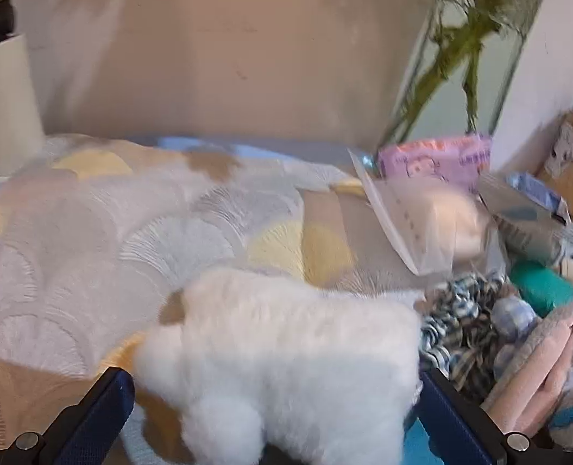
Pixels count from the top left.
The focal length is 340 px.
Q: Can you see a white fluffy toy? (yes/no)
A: Yes
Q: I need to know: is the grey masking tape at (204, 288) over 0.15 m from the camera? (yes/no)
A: No grey masking tape visible
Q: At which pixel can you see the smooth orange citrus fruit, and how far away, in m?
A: No smooth orange citrus fruit visible
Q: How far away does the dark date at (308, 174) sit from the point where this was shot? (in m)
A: Not visible
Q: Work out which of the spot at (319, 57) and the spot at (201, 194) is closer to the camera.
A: spot at (201, 194)
